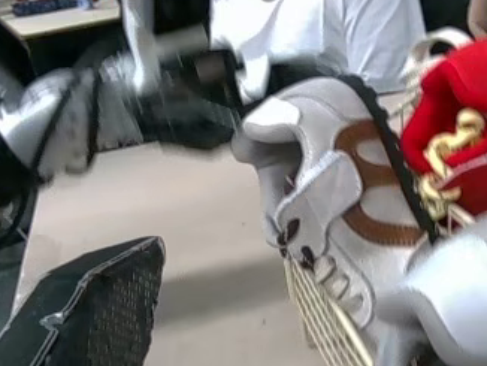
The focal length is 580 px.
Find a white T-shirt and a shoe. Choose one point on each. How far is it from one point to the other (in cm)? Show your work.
White T-shirt: pixel (339, 6), depth ≈ 91.6 cm
Shoe: pixel (342, 215), depth ≈ 25.6 cm
Difference in the image plane ≈ 30.2 cm
Depth difference = 91.6 - 25.6 = 66.0 cm
Straight-line distance = sqrt(difference in the image plane^2 + depth difference^2) = sqrt(30.2^2 + 66.0^2) = 72.6 cm
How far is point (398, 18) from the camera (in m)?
0.92
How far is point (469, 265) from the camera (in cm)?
14.8
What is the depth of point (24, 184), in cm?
38.5
